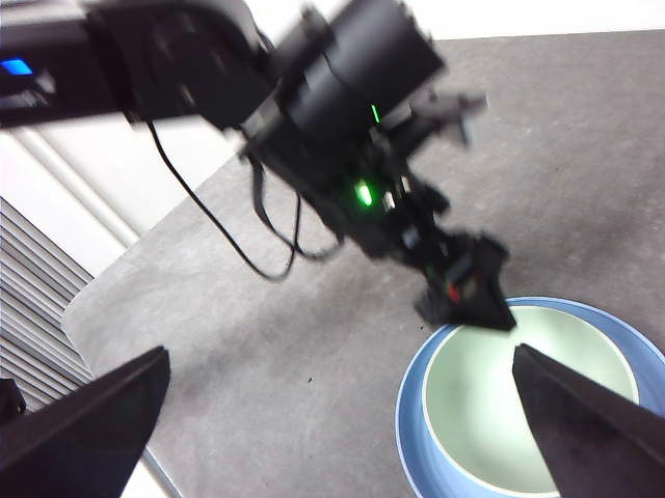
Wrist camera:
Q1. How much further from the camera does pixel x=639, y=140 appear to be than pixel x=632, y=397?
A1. Approximately 20.8cm.

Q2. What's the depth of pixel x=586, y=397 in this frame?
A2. Approximately 9.1cm.

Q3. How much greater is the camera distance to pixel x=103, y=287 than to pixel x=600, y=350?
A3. Approximately 42.2cm.

